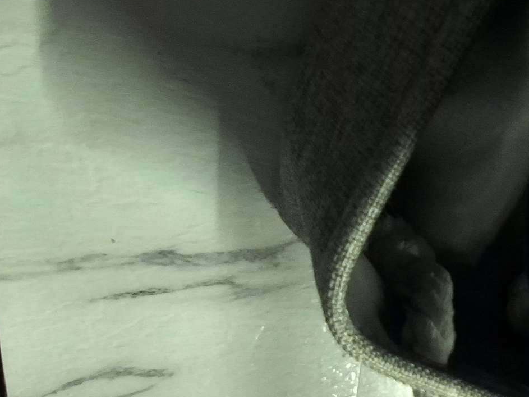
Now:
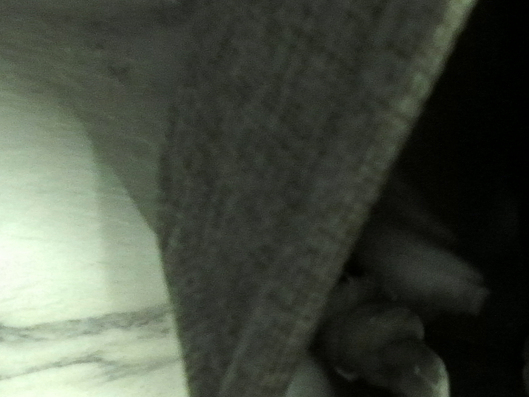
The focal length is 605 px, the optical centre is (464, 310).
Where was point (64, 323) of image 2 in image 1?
[213, 254]
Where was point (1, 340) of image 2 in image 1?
[172, 263]
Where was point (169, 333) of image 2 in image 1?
[279, 266]
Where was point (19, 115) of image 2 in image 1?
[206, 110]
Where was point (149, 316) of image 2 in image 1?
[267, 253]
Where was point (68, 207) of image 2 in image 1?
[226, 172]
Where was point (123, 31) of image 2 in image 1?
[274, 58]
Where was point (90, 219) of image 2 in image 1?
[238, 181]
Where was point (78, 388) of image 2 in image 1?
[215, 303]
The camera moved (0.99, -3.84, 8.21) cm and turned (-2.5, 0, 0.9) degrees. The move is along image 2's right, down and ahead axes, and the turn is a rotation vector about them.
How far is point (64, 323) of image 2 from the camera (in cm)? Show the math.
Same point in image 1: (213, 254)
Lens distortion: small
Corrected for the turn = (213, 254) rotated by (2.5, 0, -0.9) degrees = (211, 231)
Parallax in x = 211 - 64 = 147 px
Pixels from centre = 211 - 464 = -253 px
Depth = (focal length * move right - pixels from centre * move ahead) / parallax = (605 * 0.99 - (-253) * 8.21) / 147 = (598.95 - (-2077.13)) / 147 = 2676.08 / 147 = 18.2 cm
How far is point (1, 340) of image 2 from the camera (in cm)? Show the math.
Same point in image 1: (172, 263)
Lens distortion: small
Corrected for the turn = (172, 263) rotated by (2.5, 0, -0.9) degrees = (170, 241)
Parallax in x = 170 - 1 = 169 px
Pixels from centre = 170 - 464 = -294 px
Depth = (focal length * move right - pixels from centre * move ahead) / parallax = (605 * 0.99 - (-294) * 8.21) / 169 = (598.95 - (-2413.74)) / 169 = 3012.69 / 169 = 17.8 cm
